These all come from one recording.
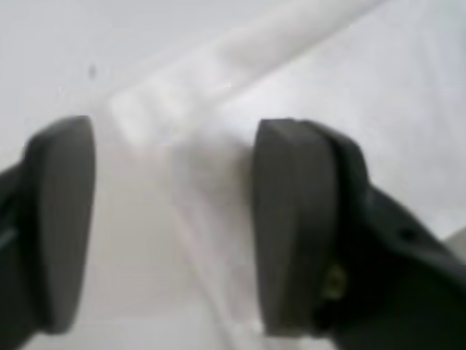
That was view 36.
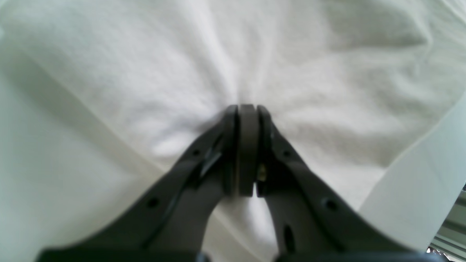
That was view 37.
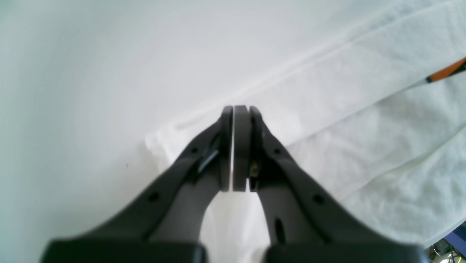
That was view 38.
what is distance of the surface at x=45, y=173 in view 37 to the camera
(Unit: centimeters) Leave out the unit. 10.1
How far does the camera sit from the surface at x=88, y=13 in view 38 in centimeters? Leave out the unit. 23.3
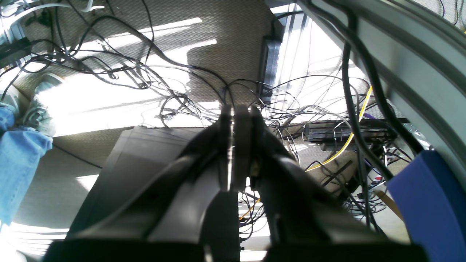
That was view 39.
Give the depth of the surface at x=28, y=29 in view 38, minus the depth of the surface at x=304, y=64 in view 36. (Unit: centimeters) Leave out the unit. 11.0
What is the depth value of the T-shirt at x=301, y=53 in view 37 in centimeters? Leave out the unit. 13.3
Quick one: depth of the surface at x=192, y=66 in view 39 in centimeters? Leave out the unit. 64.9
